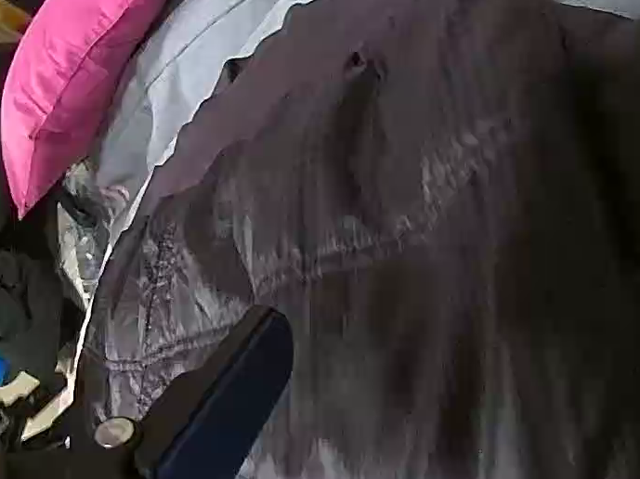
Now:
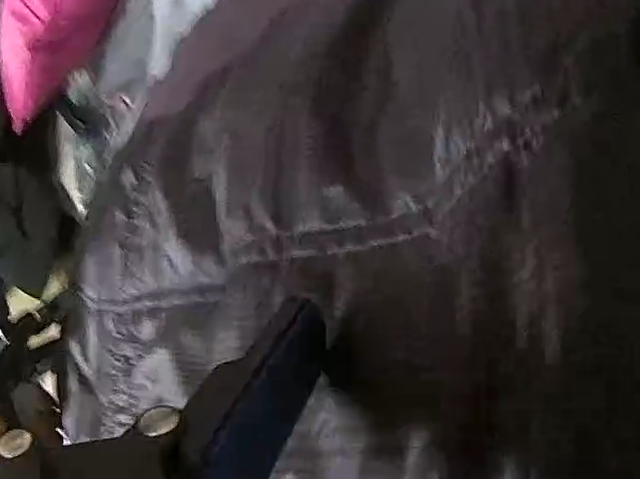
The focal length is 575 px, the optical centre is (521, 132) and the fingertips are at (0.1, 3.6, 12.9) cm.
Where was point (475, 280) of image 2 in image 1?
[457, 273]
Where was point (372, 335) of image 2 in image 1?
[378, 327]
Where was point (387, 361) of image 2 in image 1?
[391, 347]
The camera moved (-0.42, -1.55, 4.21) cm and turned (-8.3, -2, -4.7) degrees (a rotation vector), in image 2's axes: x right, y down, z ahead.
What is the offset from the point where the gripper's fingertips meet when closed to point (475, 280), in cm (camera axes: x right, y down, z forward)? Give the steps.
Same point in image 1: (457, 273)
Lens distortion: small
Corrected for the turn = (457, 273) rotated by (8.3, 2, 4.7) degrees = (471, 182)
Shift in y = 182 - 280 = -98 px
Pixels from centre = 182 - 132 = 50 px
Depth = (focal length * move down - pixels from centre * move ahead) / shift = (575 * (-1.55) - 50 * 4.21) / (-98) = (-891.25 - 210.5) / (-98) = -1101.75 / (-98) = 11.2 cm
Right of the camera = (x - centre x) * depth / focal length = (475 - 521) * 11.2 / 575 = -0.9 cm
Down from the camera = (y - centre y) * depth / focal length = (280 - 132) * 11.2 / 575 = 2.9 cm
From the fingertips = (right, down, depth) - fingertips = (-0.9, 2.9, 11.2) - (0.1, 3.6, 12.9) = (-1.0, -0.7, -1.7) cm
Would the fingertips close on that exact spot? maybe
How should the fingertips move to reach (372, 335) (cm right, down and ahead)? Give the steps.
Same point in image 1: (378, 327)
Lens distortion: large, but it has little effect on this depth
Corrected for the turn = (378, 327) rotated by (8.3, 2, 4.7) degrees = (392, 226)
Shift in y = 226 - 335 = -109 px
Pixels from centre = 226 - 132 = 94 px
Depth = (focal length * move down - pixels from centre * move ahead) / shift = (575 * (-1.55) - 94 * 4.21) / (-109) = (-891.25 - 395.74) / (-109) = -1286.99 / (-109) = 11.8 cm
Right of the camera ≈ -3.3 cm
Down from the camera ≈ 4.5 cm
From the fingertips = (right, down, depth) - fingertips = (-3.3, 4.5, 11.8) - (0.1, 3.6, 12.9) = (-3.4, 0.9, -1.1) cm
Would the fingertips close on that exact spot? maybe
